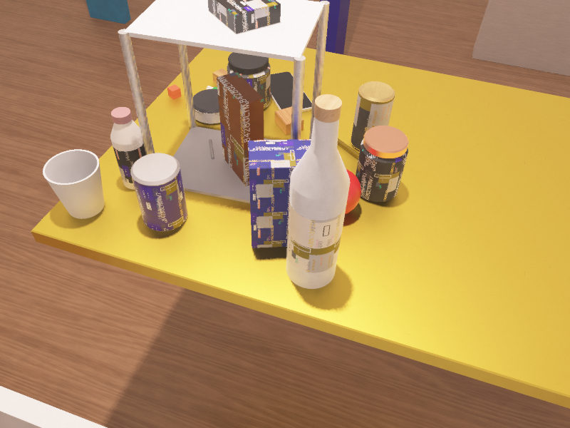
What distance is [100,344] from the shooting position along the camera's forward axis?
5.535 ft

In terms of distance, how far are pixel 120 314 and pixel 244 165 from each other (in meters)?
1.156

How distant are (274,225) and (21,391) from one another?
1.286 m

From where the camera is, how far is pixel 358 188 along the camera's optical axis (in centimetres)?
80.1

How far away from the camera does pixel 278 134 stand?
0.989m

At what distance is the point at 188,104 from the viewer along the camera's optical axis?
945 mm

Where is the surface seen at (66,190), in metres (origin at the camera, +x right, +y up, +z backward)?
(-0.336, 0.036, -0.755)

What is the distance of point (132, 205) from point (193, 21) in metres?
0.324

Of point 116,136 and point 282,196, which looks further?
point 116,136

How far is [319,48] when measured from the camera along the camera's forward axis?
79.8 cm

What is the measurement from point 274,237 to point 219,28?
315 mm

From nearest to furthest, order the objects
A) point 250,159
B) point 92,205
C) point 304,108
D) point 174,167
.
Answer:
point 250,159 < point 174,167 < point 92,205 < point 304,108

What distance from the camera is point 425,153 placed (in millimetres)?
961

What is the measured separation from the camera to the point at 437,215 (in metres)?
0.845

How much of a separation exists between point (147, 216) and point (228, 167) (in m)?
0.192

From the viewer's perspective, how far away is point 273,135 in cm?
98.7

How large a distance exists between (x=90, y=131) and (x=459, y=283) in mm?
2223

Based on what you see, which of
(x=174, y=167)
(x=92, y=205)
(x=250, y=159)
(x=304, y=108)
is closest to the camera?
(x=250, y=159)

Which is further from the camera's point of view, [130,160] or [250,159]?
[130,160]

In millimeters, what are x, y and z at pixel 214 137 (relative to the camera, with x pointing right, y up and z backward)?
(-140, 151, -966)

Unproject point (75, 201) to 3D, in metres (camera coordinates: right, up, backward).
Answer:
(-0.332, 0.020, -0.778)

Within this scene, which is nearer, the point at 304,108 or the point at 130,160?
the point at 130,160

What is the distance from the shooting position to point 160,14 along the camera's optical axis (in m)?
0.708
